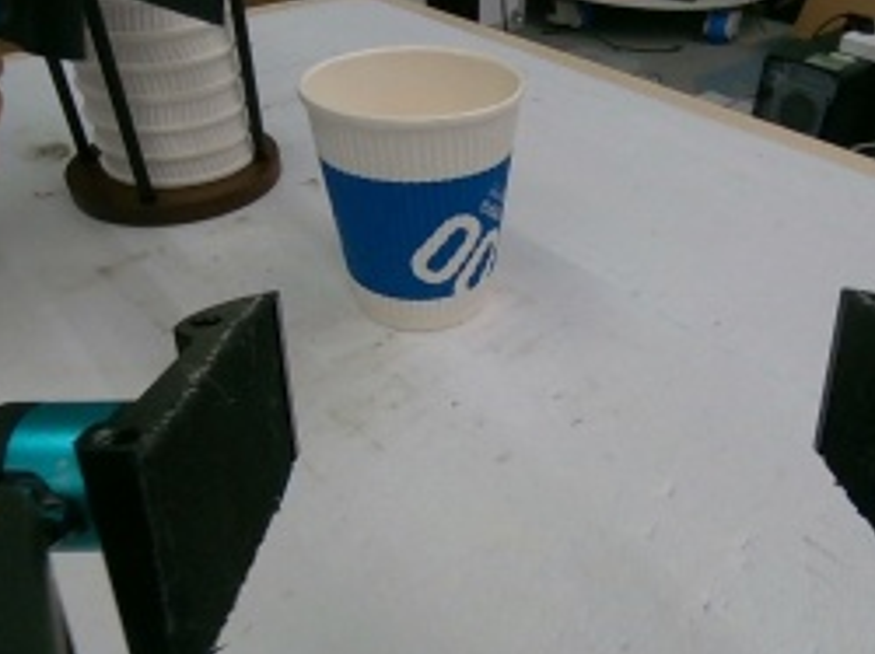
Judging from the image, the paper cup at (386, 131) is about 4.4 inches long.
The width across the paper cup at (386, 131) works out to 2.6 inches.
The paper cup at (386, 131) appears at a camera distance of 9.7 inches.
